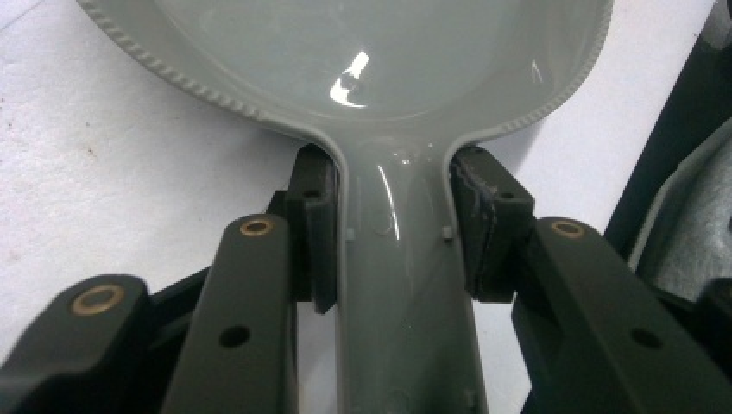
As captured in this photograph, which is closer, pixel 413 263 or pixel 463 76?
pixel 413 263

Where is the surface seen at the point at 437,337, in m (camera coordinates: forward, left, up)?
(0.079, -0.015, -0.028)

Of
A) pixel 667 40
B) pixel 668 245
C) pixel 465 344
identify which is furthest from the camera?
pixel 668 245

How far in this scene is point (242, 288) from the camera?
60mm

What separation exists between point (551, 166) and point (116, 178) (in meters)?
0.151

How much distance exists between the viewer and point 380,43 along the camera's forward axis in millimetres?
131

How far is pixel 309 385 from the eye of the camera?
11.1 cm

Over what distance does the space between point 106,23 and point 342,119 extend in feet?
0.202

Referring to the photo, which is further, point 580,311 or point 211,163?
point 211,163

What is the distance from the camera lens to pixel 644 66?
0.170 m

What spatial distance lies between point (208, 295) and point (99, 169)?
7.7 cm

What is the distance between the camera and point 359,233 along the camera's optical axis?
8.9cm

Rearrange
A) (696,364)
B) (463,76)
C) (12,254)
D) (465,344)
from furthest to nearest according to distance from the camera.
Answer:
(463,76)
(12,254)
(465,344)
(696,364)

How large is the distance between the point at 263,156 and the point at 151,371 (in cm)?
7.5

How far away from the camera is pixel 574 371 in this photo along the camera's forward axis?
58 millimetres

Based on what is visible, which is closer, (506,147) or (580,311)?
(580,311)

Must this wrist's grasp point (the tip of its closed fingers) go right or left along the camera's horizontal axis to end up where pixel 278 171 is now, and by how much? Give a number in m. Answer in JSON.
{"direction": "left", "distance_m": 0.033}

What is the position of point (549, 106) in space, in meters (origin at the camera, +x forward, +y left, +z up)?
(0.108, -0.053, 0.029)

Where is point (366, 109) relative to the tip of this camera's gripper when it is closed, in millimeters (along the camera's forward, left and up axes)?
(12, 4, 27)

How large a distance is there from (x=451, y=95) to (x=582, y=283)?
0.275 ft

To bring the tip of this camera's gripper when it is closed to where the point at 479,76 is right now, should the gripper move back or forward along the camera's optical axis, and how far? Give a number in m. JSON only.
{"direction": "forward", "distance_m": 0.025}

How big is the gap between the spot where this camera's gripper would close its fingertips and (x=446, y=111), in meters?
0.037

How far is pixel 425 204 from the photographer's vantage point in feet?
0.303

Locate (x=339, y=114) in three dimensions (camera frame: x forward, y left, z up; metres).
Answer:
(0.117, 0.008, 0.029)

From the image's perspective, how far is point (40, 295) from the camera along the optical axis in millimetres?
99

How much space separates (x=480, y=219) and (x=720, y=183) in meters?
0.240

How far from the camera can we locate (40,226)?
0.103 metres
